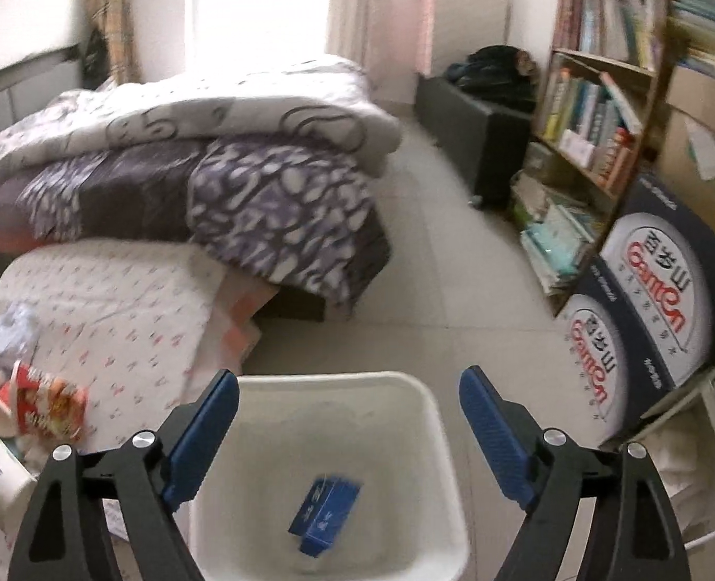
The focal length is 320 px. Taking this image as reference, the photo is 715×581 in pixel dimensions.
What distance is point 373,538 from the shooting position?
0.373 m

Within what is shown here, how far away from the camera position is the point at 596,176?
586 millimetres

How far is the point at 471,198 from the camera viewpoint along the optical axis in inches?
44.83

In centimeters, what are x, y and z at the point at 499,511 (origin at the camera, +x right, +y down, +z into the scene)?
(24.8, 38.1, 42.0)

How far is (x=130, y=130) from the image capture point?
19.40 inches

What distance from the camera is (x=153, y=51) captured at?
1.670 metres

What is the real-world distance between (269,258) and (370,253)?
0.171 m

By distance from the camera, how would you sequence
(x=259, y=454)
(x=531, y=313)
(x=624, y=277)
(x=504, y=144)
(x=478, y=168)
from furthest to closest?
(x=478, y=168), (x=504, y=144), (x=531, y=313), (x=624, y=277), (x=259, y=454)

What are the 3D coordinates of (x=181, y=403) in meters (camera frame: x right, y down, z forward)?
(-0.167, 0.108, 0.261)

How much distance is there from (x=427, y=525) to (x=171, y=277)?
428mm

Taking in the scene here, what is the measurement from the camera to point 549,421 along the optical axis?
0.544 metres

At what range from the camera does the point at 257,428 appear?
34.3cm

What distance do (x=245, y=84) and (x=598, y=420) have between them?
53.79 inches

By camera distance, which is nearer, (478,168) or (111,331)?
(111,331)

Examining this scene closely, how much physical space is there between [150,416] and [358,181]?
0.439 metres

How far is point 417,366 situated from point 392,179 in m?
0.875

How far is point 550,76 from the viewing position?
70.5cm

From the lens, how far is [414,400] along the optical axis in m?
0.310

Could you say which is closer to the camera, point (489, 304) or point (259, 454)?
point (259, 454)

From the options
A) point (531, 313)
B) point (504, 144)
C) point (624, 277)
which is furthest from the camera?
point (504, 144)

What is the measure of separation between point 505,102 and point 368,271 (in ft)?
3.249

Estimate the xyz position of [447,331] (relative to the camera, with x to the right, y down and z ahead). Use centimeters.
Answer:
(20.3, 9.3, 70.5)

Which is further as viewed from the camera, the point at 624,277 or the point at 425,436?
the point at 624,277
